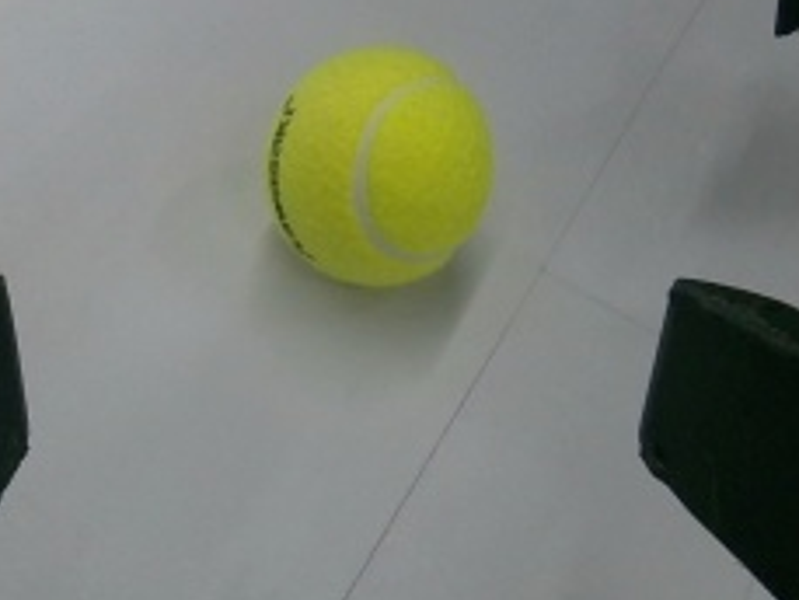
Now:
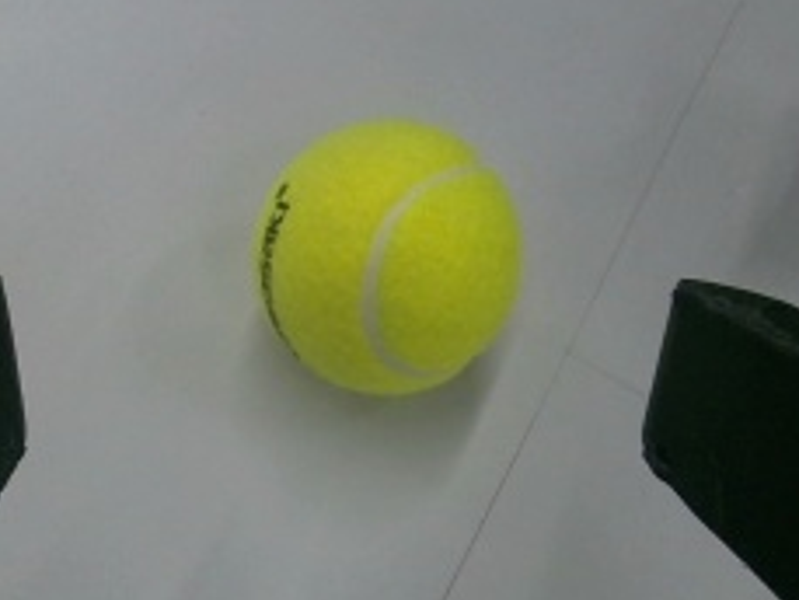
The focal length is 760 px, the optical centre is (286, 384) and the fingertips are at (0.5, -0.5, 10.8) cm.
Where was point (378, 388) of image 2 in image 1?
[369, 279]
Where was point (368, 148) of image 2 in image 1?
[361, 60]
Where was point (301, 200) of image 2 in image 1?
[304, 103]
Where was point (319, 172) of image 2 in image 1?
[319, 81]
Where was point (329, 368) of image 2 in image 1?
[326, 251]
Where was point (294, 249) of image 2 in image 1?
[297, 144]
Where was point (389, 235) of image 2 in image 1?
[377, 125]
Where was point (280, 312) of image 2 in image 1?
[285, 202]
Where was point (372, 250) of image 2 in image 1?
[362, 138]
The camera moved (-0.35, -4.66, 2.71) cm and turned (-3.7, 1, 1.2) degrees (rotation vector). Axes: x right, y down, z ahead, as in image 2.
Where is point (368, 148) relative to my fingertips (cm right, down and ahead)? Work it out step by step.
Match in image 1: (361, 60)
Lens distortion: small
Corrected for the turn = (361, 60) rotated by (3.7, -1, -1.2) degrees = (342, -1)
Parallax in y = -1 - 148 = -149 px
Pixels from centre = -1 - 384 = -385 px
Depth = (focal length · move down - pixels from centre · move ahead) / parallax = (760 · (-4.66) - (-385) · 2.71) / (-149) = (-3541.6 - (-1043.35)) / (-149) = -2498.25 / (-149) = 16.8 cm
Right of the camera = (x - centre x) · depth / focal length = (368 - 286) · 16.8 / 760 = 1.8 cm
Down from the camera = (y - centre y) · depth / focal length = (148 - 384) · 16.8 / 760 = -5.2 cm
From the fingertips = (right, down, depth) - fingertips = (1.8, -5.2, 16.8) - (0.5, -0.5, 10.8) = (1.3, -4.7, 6.0) cm
Between the fingers? no
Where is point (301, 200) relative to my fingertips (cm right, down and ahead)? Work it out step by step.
Match in image 1: (304, 103)
Lens distortion: small
Corrected for the turn = (304, 103) rotated by (3.7, -1, -1.2) degrees = (284, 46)
Parallax in y = 46 - 200 = -154 px
Pixels from centre = 46 - 384 = -338 px
Depth = (focal length · move down - pixels from centre · move ahead) / parallax = (760 · (-4.66) - (-338) · 2.71) / (-154) = (-3541.6 - (-915.98)) / (-154) = -2625.62 / (-154) = 17.0 cm
Right of the camera = (x - centre x) · depth / focal length = (301 - 286) · 17.0 / 760 = 0.3 cm
Down from the camera = (y - centre y) · depth / focal length = (200 - 384) · 17.0 / 760 = -4.1 cm
From the fingertips = (right, down, depth) - fingertips = (0.3, -4.1, 17.0) - (0.5, -0.5, 10.8) = (-0.2, -3.6, 6.2) cm
Between the fingers? no
